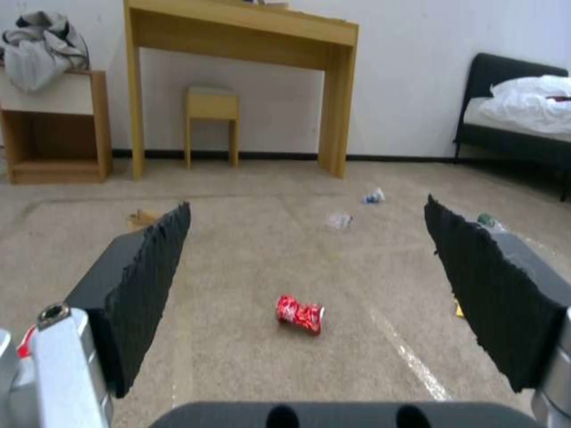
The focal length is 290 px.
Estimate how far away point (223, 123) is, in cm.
218.6
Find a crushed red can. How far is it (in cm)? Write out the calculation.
Pixel: (304, 315)
Edges: (276, 306), (321, 321)
Size in pixels = sqrt((321 - 276)^2 + (321 - 306)^2) = 47 px
Physical size ≈ 12.3 cm
Distance from the camera = focal length * physical size / size in pixels = 290 * 12.3 / 47 = 75.9 cm
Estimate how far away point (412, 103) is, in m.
2.73
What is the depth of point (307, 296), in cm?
91.6
